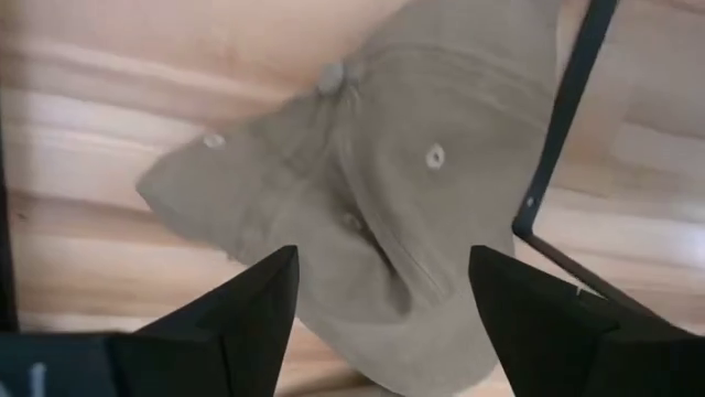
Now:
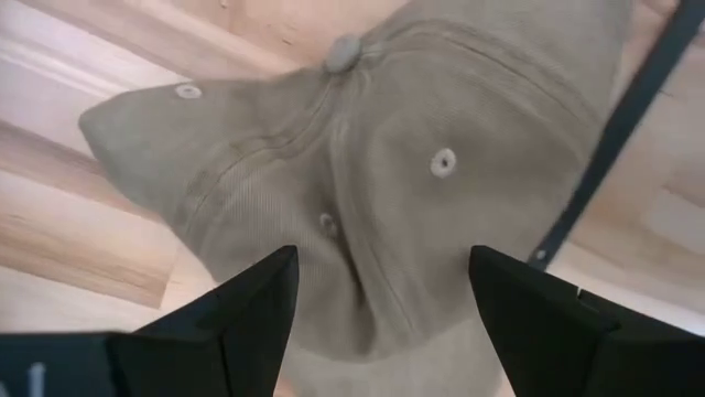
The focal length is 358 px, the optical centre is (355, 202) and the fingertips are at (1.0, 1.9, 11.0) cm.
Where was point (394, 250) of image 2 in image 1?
[413, 234]
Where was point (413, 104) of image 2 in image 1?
[401, 113]
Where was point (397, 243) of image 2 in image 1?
[414, 227]
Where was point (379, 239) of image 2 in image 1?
[400, 229]
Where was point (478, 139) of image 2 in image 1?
[458, 132]
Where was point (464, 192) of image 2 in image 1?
[455, 176]
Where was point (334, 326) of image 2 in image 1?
[376, 302]
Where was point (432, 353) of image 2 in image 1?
[457, 305]
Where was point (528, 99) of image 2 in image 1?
[490, 94]
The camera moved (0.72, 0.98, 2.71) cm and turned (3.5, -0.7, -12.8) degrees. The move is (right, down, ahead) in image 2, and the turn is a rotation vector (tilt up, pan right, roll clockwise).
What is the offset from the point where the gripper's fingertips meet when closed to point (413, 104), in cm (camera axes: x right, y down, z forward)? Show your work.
Same point in image 1: (401, 113)
Lens distortion: small
With the camera's turn undone = (401, 113) rotated by (-3.5, 0.7, 12.8) degrees = (421, 148)
Parallax in y = 148 - 104 = 44 px
Pixels from centre = 148 - 202 = -54 px
Depth = (focal length * move down - pixels from centre * move ahead) / parallax = (358 * 0.98 - (-54) * 2.71) / 44 = (350.84 - (-146.34)) / 44 = 497.18 / 44 = 11.3 cm
Right of the camera = (x - centre x) * depth / focal length = (413 - 355) * 11.3 / 358 = 1.8 cm
Down from the camera = (y - centre y) * depth / focal length = (104 - 202) * 11.3 / 358 = -3.1 cm
Offset = (right, down, depth) - fingertips = (1.8, -3.1, 11.3) - (1.0, 1.9, 11.0) = (0.8, -5.0, 0.3) cm
Would closing now pinch that exact spot? no
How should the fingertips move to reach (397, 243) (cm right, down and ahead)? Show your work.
Same point in image 1: (414, 227)
Lens distortion: small, but the parallax is too slight for a reliable depth
Estimated depth ≈ 12.0 cm
Right of the camera = (x - centre x) * depth / focal length = (397 - 355) * 12.0 / 358 = 1.4 cm
Down from the camera = (y - centre y) * depth / focal length = (243 - 202) * 12.0 / 358 = 1.4 cm
Offset = (right, down, depth) - fingertips = (1.4, 1.4, 12.0) - (1.0, 1.9, 11.0) = (0.4, -0.5, 1.0) cm
Would closing now pinch that exact spot? maybe
